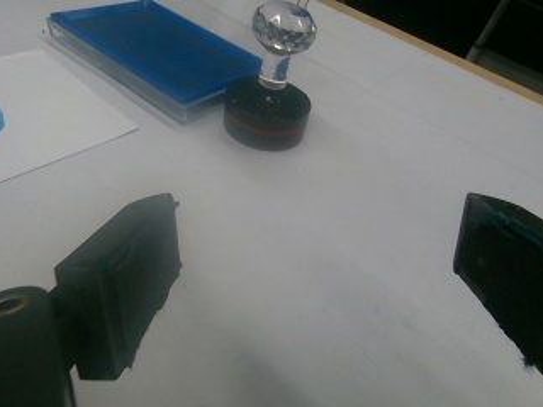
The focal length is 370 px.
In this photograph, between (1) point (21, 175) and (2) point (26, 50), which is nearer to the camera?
(1) point (21, 175)

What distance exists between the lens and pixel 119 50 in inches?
9.68

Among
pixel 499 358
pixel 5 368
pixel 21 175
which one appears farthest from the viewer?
pixel 21 175

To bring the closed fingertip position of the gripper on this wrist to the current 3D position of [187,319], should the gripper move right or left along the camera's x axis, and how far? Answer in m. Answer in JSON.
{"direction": "left", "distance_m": 0.045}

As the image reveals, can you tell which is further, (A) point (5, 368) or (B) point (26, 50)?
(B) point (26, 50)

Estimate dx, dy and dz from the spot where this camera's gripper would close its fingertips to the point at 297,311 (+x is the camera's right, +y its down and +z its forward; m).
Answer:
(-0.003, 0.036, 0.040)

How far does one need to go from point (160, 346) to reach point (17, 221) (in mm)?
84

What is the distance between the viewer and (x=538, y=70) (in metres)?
1.38

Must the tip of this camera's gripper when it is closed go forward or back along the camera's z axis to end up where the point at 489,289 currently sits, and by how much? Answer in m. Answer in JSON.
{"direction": "back", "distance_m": 0.027}

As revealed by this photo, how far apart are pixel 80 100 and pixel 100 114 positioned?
0.02 meters

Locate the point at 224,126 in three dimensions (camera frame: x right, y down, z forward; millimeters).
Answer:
(-28, -47, 228)

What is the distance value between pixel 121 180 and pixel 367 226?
12.7 cm

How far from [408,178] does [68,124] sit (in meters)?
0.20

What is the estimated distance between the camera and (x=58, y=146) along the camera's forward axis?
0.633 ft

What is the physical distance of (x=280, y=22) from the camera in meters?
0.18

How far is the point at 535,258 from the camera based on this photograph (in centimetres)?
7.1

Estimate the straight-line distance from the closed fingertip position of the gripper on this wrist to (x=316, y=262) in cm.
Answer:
6.2

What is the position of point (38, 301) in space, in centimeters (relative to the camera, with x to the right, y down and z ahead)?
(-3.9, 1.6, 6.3)

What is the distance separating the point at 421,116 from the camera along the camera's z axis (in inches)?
11.52

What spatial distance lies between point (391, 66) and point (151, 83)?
23.3cm

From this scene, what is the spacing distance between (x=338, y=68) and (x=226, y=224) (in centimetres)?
21.4

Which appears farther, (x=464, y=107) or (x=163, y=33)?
(x=464, y=107)

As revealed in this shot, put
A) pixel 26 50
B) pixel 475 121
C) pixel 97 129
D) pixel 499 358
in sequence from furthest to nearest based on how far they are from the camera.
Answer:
pixel 475 121, pixel 26 50, pixel 97 129, pixel 499 358

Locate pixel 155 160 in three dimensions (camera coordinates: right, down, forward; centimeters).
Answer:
(-6.2, -2.3, 19.9)

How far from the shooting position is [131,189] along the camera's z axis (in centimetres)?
18.2

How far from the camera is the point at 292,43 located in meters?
0.19

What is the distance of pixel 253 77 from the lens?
0.23m
